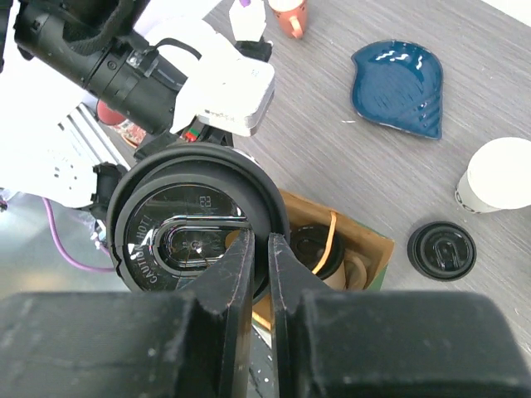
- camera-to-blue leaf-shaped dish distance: 572 mm
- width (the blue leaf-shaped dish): 145 mm
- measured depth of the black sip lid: 472 mm
